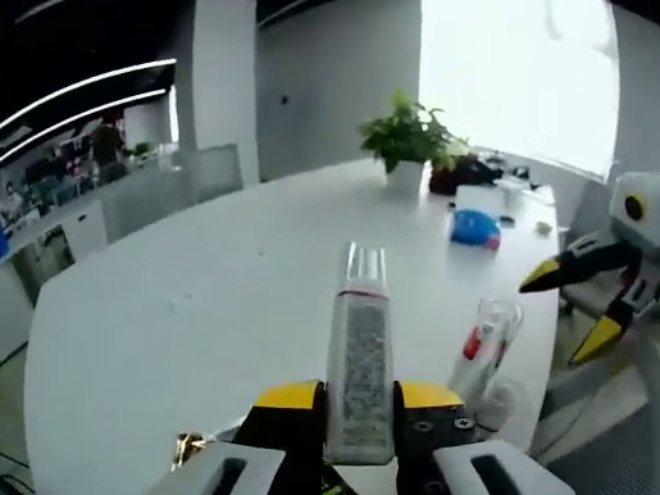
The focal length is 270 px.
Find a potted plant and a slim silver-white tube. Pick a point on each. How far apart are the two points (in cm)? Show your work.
Potted plant: at (404, 135), depth ≈ 85.3 cm
Slim silver-white tube: at (359, 348), depth ≈ 11.7 cm
Offset across the image ≈ 52.0 cm
Depth offset = 85.3 − 11.7 = 73.6 cm
Straight-line distance = √(offset across the image² + depth offset²) = √(52.0² + 73.6²) = 90.1 cm
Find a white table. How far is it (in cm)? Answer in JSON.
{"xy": [206, 298], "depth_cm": 45.9}
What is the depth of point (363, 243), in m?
0.631
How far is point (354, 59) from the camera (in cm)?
202.8
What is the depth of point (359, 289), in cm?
14.3
